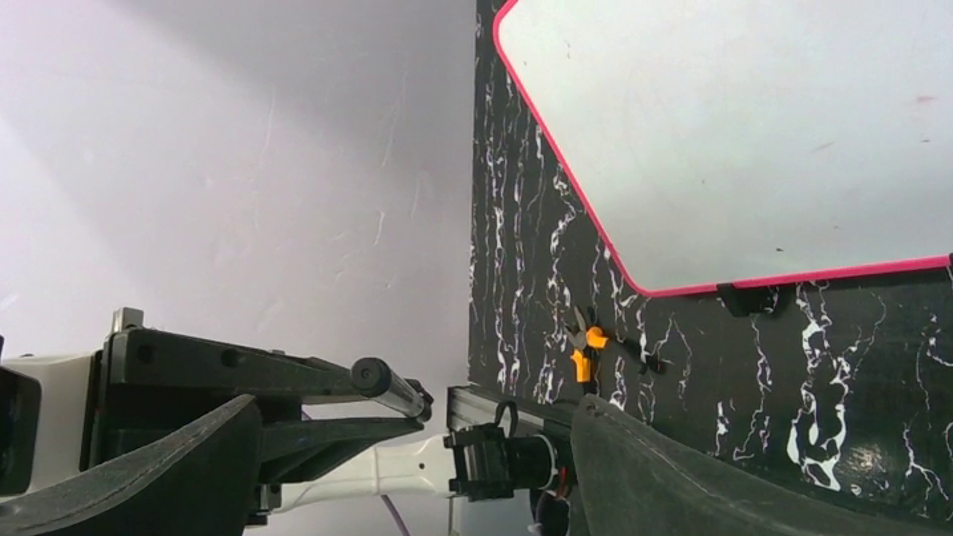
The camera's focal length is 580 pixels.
Q1. Sideways, where's the whiteboard at pixel (764, 127) compared to the fingertips?
A1. The sideways correction needed to align the end effector with the whiteboard at pixel (764, 127) is 0.217 metres to the right.

Q2. if the hand moves 0.3 metres straight ahead, does it still fall short of the whiteboard at pixel (764, 127)
Answer yes or no.
A2. No.

